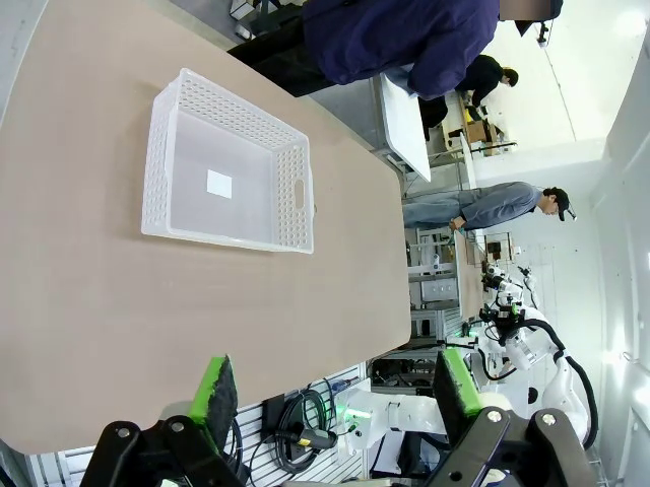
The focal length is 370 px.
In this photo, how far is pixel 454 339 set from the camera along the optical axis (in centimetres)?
237.3

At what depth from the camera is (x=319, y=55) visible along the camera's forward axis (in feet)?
3.10

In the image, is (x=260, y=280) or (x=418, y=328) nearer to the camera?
(x=260, y=280)

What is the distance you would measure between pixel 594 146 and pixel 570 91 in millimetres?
954

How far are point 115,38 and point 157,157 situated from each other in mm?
196

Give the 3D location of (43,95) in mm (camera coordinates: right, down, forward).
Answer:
(-317, -173, 301)

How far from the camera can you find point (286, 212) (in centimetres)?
63.6

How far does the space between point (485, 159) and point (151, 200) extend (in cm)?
407.5

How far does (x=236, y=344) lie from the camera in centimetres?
52.7

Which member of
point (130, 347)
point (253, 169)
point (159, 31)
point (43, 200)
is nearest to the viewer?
point (43, 200)

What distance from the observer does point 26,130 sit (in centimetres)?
28.7

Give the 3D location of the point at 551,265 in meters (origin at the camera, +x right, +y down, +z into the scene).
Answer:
(2.996, 0.218, 4.219)

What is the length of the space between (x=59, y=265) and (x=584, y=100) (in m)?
5.01

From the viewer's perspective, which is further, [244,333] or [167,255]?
[244,333]

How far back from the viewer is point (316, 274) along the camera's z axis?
73.4cm

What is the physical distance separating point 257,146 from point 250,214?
0.423 ft

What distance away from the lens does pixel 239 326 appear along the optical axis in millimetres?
537

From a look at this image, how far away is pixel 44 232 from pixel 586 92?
5052 mm

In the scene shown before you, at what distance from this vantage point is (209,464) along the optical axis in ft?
0.27

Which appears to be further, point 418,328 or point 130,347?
point 418,328

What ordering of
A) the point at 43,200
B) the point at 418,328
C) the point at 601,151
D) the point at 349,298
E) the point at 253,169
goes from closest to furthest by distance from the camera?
the point at 43,200 → the point at 253,169 → the point at 349,298 → the point at 418,328 → the point at 601,151

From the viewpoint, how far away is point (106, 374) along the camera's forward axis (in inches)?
13.56

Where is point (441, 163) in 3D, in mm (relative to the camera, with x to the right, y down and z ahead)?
(1335, -973, 4003)
